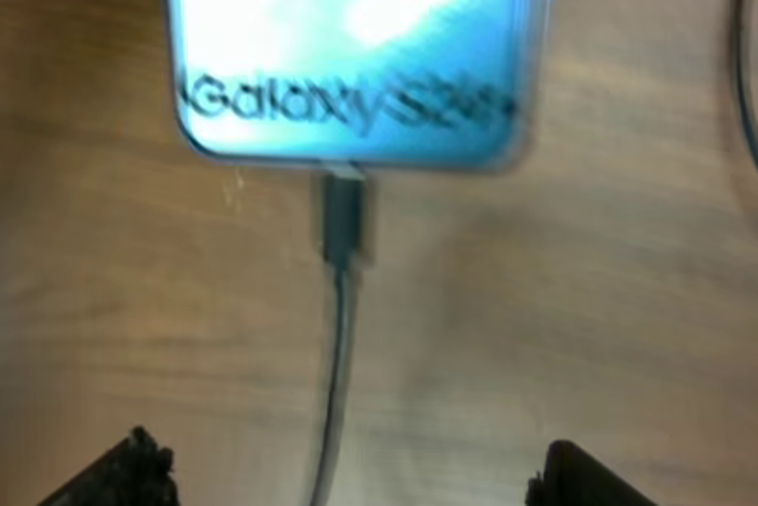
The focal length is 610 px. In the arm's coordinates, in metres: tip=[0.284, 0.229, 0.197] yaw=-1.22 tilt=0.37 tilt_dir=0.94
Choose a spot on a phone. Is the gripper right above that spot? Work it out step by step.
Phone: pixel (358, 14)
Going straight down, the gripper lands at: (453, 267)
Offset right in the picture ≈ -0.008 m
Offset up in the picture ≈ 0.076 m
Picture right, in the arm's axes = (cos(yaw), sin(yaw)) = (cos(-1.22), sin(-1.22)) = (0.344, -0.939)
Picture up, in the arm's axes = (-sin(yaw), cos(yaw)) = (0.939, 0.344)
Move = offset right * picture right + offset up * picture up = -0.008 * (0.344, -0.939) + 0.076 * (0.939, 0.344) = (0.069, 0.034) m
Goal = tip + move = (0.284, 0.229) + (0.069, 0.034) = (0.353, 0.263) m
Distance to move = sqrt(0.069^2 + 0.034^2) = 0.077 m
Lined up (within 0.02 m)? 0.077 >= 0.02, so no
